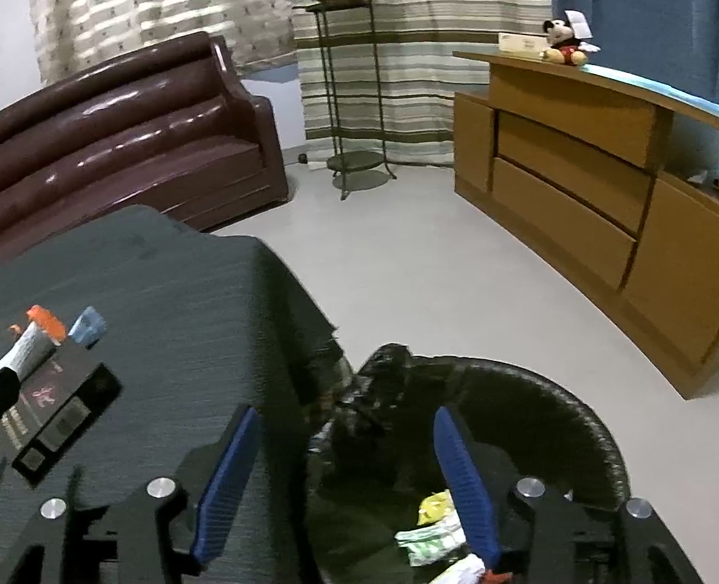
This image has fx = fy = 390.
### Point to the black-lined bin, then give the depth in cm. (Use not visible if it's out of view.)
column 568, row 415, 25.5 centimetres

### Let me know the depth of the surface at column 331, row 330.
36.0 centimetres

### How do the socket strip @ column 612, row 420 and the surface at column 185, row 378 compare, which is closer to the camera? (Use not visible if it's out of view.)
not visible

